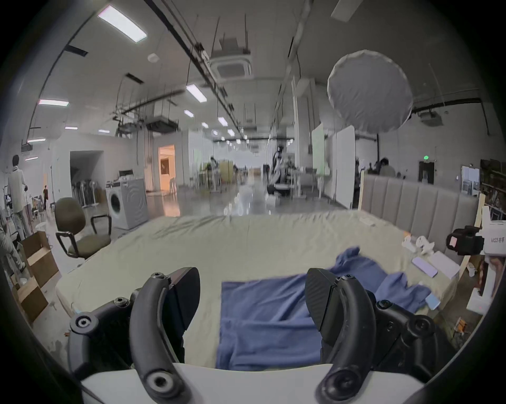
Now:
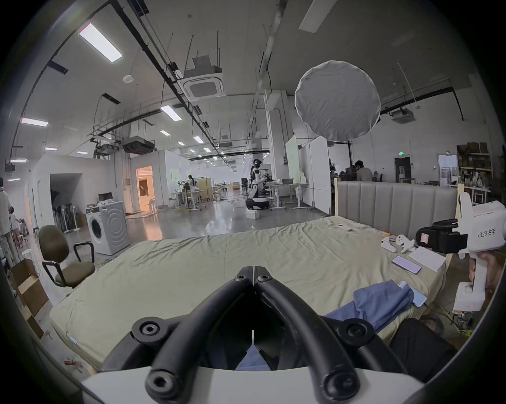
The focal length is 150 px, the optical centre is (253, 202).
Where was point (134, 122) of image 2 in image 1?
[158, 102]
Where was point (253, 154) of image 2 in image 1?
[277, 140]
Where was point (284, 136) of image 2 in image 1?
[310, 124]
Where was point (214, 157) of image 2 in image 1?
[237, 140]
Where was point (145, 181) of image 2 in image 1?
[166, 160]
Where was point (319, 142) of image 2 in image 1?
[347, 133]
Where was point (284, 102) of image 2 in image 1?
[312, 90]
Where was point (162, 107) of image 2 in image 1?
[188, 87]
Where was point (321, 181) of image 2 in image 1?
[345, 174]
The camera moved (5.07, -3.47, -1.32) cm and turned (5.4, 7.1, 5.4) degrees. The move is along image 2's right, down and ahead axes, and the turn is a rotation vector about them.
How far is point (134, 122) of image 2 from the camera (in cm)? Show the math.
In image 1: (158, 102)
Lens distortion: too large to triangulate
Depth by eye ≈ 515.4 cm
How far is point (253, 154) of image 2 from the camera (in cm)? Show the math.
In image 1: (277, 140)
Lens distortion: small
Without the rotation = (277, 140) rotated by (-5.4, -7.1, -5.4) degrees = (253, 155)
Parallax in y = 155 - 154 = 1 px, too small to triangulate
Depth by eye ≈ 756.4 cm
